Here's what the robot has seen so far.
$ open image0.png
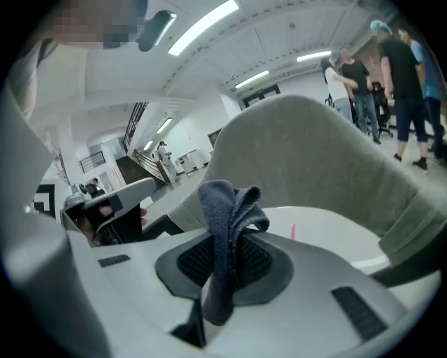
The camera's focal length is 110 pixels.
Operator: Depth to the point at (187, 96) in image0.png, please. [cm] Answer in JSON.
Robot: {"value_cm": 294}
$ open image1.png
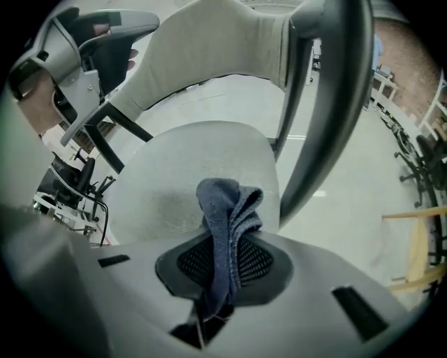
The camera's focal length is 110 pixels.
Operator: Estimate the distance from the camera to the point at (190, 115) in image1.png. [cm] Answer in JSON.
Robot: {"value_cm": 145}
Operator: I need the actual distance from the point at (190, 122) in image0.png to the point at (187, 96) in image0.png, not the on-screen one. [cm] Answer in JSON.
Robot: {"value_cm": 99}
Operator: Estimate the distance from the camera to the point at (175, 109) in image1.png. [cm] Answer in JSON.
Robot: {"value_cm": 175}
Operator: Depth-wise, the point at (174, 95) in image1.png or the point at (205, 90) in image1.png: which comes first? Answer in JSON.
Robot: {"value": "point at (205, 90) in image1.png"}
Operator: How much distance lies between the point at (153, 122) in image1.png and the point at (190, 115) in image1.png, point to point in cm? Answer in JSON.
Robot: {"value_cm": 98}
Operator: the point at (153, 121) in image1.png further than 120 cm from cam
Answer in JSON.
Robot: {"value": true}
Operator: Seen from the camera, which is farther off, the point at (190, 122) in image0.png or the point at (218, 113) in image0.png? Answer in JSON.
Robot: {"value": "point at (190, 122) in image0.png"}
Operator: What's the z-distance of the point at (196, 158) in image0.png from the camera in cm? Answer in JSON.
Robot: {"value_cm": 391}
